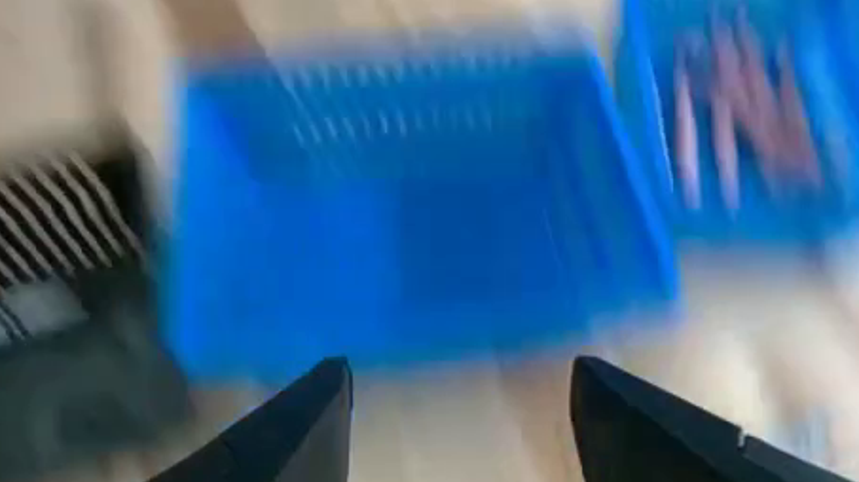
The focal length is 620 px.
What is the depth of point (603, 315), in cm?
18.4
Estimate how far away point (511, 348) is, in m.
0.191
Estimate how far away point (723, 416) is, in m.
0.222
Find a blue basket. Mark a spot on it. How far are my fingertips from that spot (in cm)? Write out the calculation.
Where the fingertips would meet: at (472, 380), depth ≈ 10.9 cm
Blue basket: at (414, 222), depth ≈ 25.3 cm
Forward = object depth - fingertip depth = 25.3 - 10.9 = 14.4 cm
Right of the fingertips ≈ -1.0 cm
Down from the fingertips ≈ -4.0 cm
Straight-line distance = √(forward² + right² + down²) = √(14.4² + (-1.0)² + (-4.0)²) = 15.0 cm
